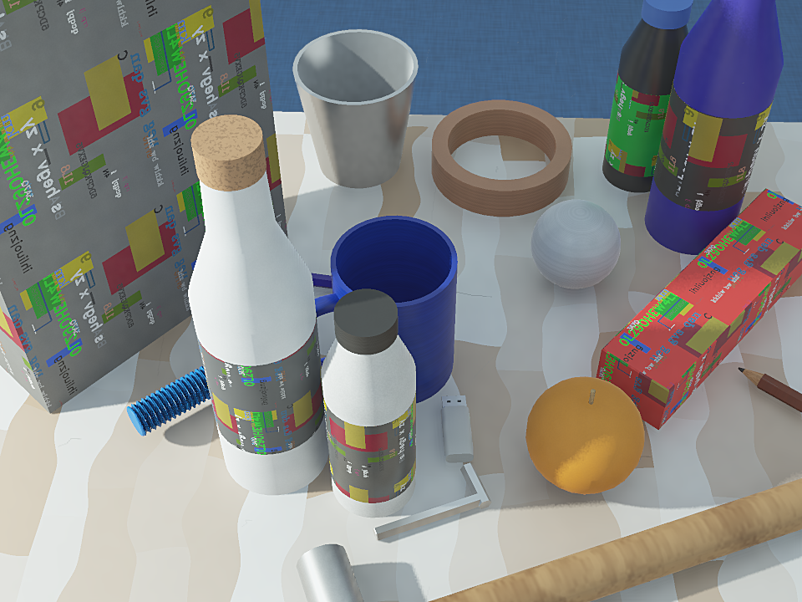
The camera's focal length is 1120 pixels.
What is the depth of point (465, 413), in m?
0.647
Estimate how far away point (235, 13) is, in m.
0.601
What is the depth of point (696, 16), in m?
2.083
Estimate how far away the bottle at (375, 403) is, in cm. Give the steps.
Physical size ≈ 4.5 cm
Opposite edges: (324, 403), (415, 403)
Size in pixels = 415 - 324 = 91 px
Distance = focal length × physical size / size in pixels = 1120 × 4.5 / 91 = 55.4 cm
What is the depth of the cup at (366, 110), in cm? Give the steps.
Physical size ≈ 10.7 cm
Opposite edges: (344, 30), (387, 180)
Size in pixels = √((387 - 344)² + (180 - 30)²) = 156 px
Distance = focal length × physical size / size in pixels = 1120 × 10.7 / 156 = 76.8 cm
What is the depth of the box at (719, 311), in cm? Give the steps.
Physical size ≈ 5.6 cm
Opposite edges: (678, 273), (745, 334)
Size in pixels = √((745 - 678)² + (334 - 273)²) = 91 px
Distance = focal length × physical size / size in pixels = 1120 × 5.6 / 91 = 68.9 cm
